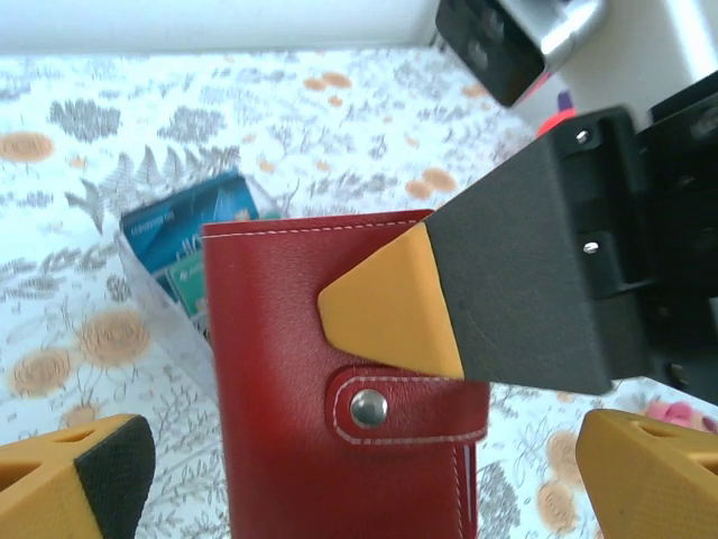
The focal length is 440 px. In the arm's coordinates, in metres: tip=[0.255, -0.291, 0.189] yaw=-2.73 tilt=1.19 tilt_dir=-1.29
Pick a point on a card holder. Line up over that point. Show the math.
Card holder: at (281, 449)
Going straight down, the gripper lands at: (326, 480)
Error right in the image ≈ -0.013 m
Error up in the image ≈ 0.007 m
Image right, in the arm's axes = (cos(yaw), sin(yaw)) = (cos(-2.73), sin(-2.73)) = (-0.916, -0.400)
Image up, in the arm's axes = (-sin(yaw), cos(yaw)) = (0.400, -0.916)
Move = error right * image right + error up * image up = -0.013 * (-0.916, -0.400) + 0.007 * (0.400, -0.916) = (0.015, -0.001) m
Target = tip + move = (0.255, -0.291) + (0.015, -0.001) = (0.270, -0.292) m
Length of the move = sqrt(0.015^2 + (-0.001)^2) = 0.015 m
Lined up already (within 0.02 m)? 0.015 < 0.02, so yes
